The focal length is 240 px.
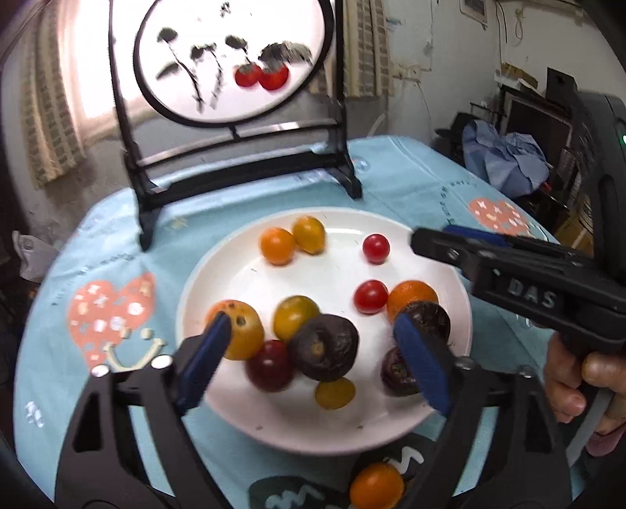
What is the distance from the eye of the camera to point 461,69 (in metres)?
0.845

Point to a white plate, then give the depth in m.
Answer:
[274,423], 0.127 m

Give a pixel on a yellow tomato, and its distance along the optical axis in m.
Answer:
[292,317], 0.167 m

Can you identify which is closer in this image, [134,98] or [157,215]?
[157,215]

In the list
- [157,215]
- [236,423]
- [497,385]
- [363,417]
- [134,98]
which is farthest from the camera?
[134,98]

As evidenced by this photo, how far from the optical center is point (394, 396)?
145 millimetres

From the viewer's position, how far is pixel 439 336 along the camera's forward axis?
0.134 metres

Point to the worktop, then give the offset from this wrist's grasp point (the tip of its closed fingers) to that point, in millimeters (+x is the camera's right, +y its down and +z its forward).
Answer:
(410, 183), offset (169, -147, 253)

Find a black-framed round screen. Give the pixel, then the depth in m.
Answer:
[234, 58], 0.241 m

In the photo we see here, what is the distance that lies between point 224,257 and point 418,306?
189 millimetres

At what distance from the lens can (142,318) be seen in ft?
0.665

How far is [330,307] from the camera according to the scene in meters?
0.215

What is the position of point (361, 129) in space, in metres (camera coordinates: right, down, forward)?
(0.215, -0.528, 0.958)

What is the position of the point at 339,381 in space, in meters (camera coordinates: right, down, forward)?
(0.017, 0.088, 0.140)

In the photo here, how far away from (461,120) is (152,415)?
1275 mm

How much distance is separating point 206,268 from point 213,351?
0.151m

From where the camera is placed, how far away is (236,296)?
22.4 cm

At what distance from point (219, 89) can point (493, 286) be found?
1.211 feet

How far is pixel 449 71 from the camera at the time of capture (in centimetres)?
85.7

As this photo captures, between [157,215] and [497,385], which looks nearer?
[497,385]

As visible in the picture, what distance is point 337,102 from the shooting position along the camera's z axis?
32.6cm
